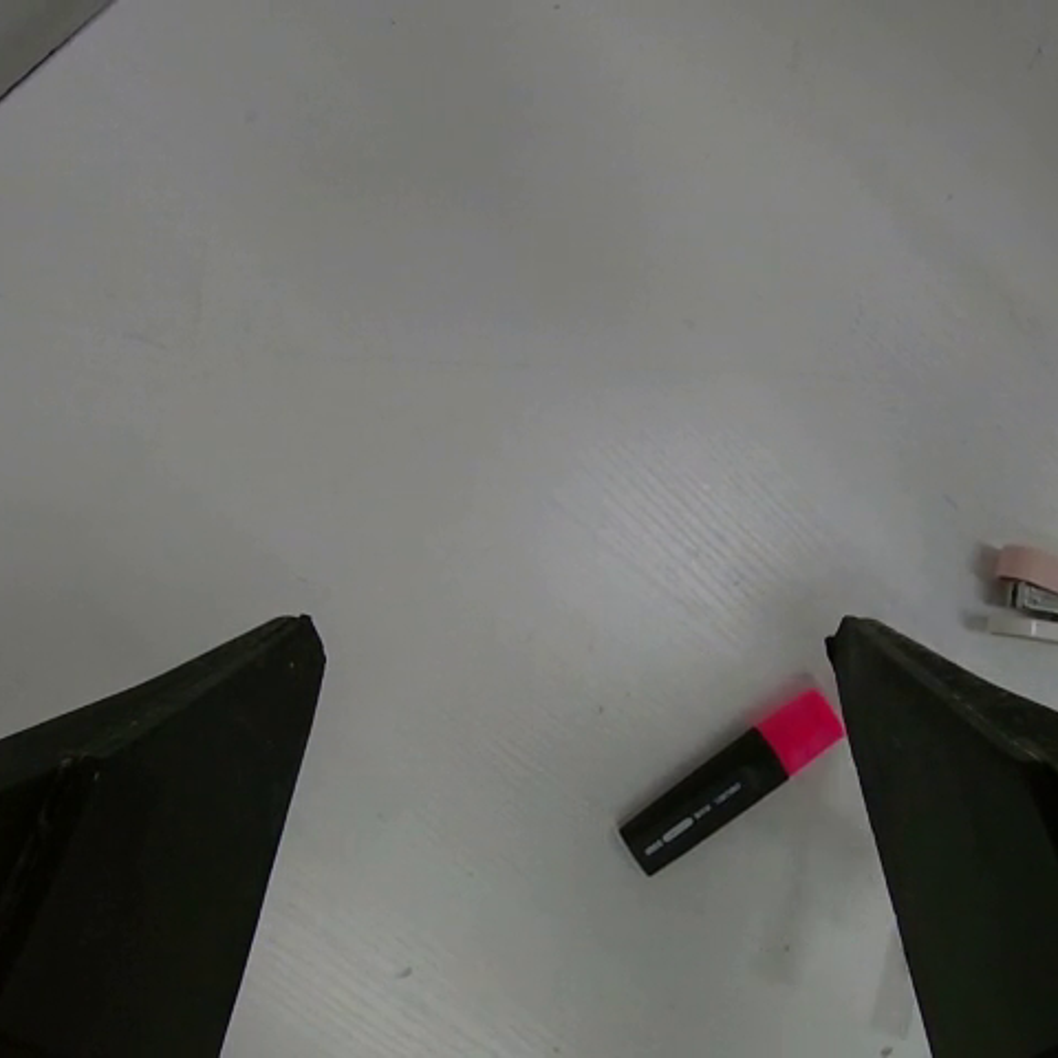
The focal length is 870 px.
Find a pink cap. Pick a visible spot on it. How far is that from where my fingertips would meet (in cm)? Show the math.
Where the fingertips would meet: pixel (576, 635), depth ≈ 14.9 cm
Pink cap: pixel (803, 728), depth ≈ 36.8 cm
Forward = object depth − fingertip depth = 36.8 − 14.9 = 21.9 cm
Right of the fingertips ≈ 8.8 cm
Down from the fingertips ≈ 6.4 cm
Straight-line distance = √(forward² + right² + down²) = √(21.9² + 8.8² + 6.4²) = 24.5 cm
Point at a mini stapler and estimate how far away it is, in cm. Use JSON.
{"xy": [1056, 600], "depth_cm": 39.4}
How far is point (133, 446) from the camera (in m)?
0.322
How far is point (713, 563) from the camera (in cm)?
37.5
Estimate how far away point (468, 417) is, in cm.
35.3
